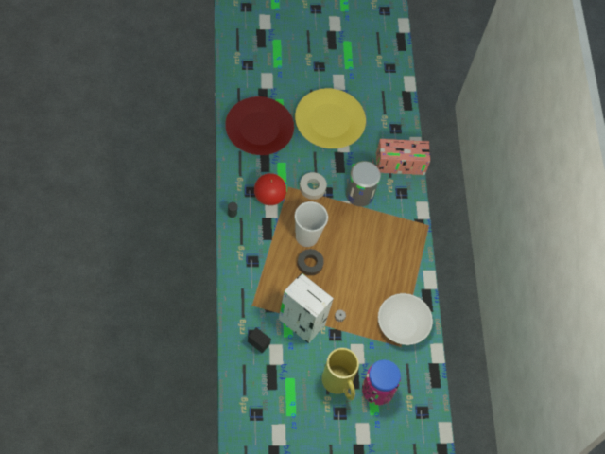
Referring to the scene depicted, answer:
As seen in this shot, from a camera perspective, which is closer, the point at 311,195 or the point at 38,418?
the point at 311,195

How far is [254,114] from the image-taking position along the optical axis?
291.7cm

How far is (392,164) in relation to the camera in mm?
2839

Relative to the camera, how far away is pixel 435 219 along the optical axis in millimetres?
3520

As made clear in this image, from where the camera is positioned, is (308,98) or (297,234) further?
(308,98)

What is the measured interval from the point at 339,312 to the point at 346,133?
0.511m

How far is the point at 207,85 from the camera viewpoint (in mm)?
3667

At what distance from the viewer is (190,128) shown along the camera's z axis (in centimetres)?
358.6

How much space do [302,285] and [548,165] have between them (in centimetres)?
71.0

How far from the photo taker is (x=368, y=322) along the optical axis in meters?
2.685

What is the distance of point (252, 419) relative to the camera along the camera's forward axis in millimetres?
2548

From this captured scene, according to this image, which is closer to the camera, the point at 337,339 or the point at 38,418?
the point at 337,339

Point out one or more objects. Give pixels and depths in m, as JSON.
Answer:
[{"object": "jar", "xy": [381, 382], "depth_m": 2.505}, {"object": "box", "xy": [403, 156], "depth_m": 2.823}]

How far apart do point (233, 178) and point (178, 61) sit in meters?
0.996

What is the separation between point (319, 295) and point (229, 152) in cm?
53.6

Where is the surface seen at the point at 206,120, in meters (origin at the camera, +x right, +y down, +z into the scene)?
(-0.311, -0.344, 3.605)

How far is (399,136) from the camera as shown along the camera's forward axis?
2934 mm

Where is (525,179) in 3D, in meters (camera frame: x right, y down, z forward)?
(0.590, -0.126, 2.950)
